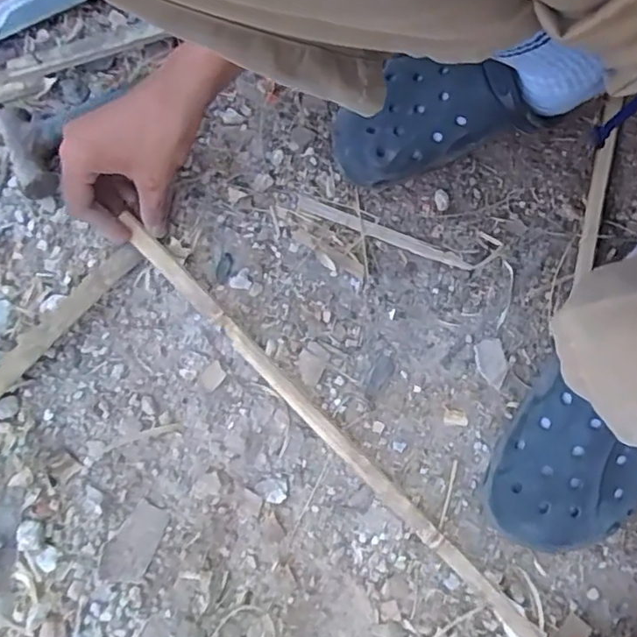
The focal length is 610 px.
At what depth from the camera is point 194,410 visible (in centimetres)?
54.0

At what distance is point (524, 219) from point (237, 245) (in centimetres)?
26.1

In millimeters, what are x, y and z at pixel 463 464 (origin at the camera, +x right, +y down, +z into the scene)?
(123, 117, 513)

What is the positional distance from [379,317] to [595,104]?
0.285 meters

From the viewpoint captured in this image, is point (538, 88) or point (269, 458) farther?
point (269, 458)

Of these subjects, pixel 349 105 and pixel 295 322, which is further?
pixel 295 322

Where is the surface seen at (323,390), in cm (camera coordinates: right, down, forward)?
(0.8, 5.6, 53.2)

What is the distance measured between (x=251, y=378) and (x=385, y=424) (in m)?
0.122

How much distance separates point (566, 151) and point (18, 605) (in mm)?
588

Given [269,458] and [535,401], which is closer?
[535,401]

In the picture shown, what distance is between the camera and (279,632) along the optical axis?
0.503 m

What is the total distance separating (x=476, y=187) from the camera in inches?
21.44

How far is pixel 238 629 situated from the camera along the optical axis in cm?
50.7

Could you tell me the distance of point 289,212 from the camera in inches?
21.81

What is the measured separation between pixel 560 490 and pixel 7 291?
0.488 meters

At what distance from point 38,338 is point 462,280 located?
35.7 cm

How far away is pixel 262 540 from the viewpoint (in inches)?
20.60

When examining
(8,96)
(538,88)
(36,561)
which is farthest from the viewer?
(8,96)

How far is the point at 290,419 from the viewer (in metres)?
0.528

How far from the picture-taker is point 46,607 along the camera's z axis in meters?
0.521

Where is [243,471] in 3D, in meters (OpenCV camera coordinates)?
(-0.057, 0.119, 0.525)

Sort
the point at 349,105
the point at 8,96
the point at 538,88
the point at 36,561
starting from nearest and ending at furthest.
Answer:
the point at 349,105 < the point at 538,88 < the point at 36,561 < the point at 8,96

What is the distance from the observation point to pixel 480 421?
51.6cm
